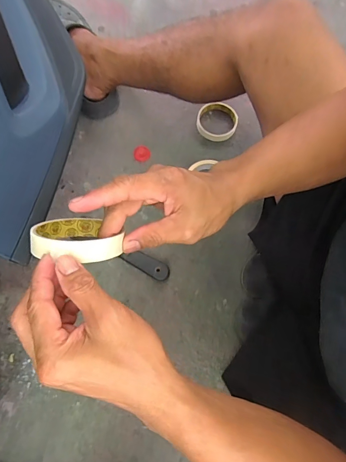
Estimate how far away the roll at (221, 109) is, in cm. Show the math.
Endpoints: (196, 123), (238, 123)
Actual size ≈ 9.0 cm
Apparent size = 238 - 196 = 42 px
Focal length ≈ 340 px
Depth = focal length · actual size / apparent size = 340 · 9.0 / 42 = 72.9 cm
